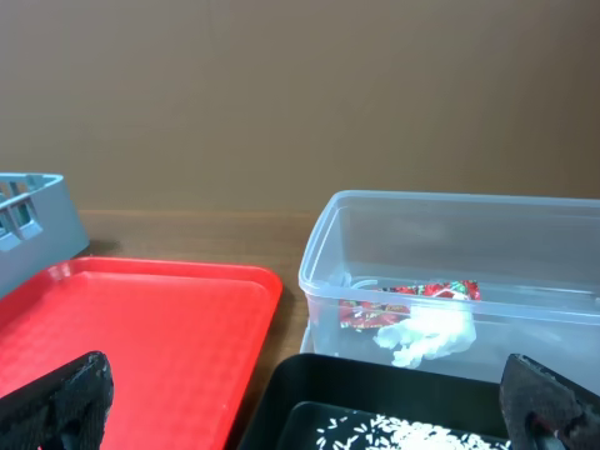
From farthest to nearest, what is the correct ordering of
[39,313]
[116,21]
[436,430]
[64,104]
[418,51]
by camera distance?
[64,104] > [116,21] > [418,51] > [39,313] > [436,430]

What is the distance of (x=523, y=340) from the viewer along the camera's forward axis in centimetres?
24.7

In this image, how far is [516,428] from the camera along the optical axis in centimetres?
8.7

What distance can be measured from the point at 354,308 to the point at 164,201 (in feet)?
1.606

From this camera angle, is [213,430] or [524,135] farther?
[524,135]

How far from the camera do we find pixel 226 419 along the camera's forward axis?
0.295 m

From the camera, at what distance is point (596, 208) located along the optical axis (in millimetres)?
361

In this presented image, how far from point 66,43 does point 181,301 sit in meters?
0.427

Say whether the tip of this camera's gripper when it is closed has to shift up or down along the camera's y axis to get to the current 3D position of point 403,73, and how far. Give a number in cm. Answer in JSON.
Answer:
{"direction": "up", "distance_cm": 23.3}

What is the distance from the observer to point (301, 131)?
58.3cm

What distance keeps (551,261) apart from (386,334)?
22.4 centimetres

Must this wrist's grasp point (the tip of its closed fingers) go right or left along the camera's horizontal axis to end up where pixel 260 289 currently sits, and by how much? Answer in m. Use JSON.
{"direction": "left", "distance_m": 0.044}

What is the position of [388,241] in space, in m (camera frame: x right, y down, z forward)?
(0.094, 0.018, 0.430)

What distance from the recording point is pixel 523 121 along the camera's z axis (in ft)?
1.736

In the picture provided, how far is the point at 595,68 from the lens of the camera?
488mm

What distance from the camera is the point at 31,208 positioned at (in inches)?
19.00

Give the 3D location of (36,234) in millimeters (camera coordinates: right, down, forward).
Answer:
(-316, 11, 488)

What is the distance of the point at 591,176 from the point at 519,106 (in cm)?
14.6

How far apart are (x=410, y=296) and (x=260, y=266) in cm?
26.5

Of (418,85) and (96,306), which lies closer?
(96,306)

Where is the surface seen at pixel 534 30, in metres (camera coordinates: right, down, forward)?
(0.284, -0.236, 0.482)

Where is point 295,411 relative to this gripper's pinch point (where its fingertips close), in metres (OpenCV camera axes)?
(-0.004, 0.105, 0.207)

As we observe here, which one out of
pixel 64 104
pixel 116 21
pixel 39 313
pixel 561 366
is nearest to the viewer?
pixel 561 366

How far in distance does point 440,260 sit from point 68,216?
0.467 metres

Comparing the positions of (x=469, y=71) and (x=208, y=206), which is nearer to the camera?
(x=469, y=71)

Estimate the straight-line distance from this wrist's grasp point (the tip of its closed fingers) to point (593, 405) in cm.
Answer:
5.6

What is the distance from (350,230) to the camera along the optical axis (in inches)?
16.82
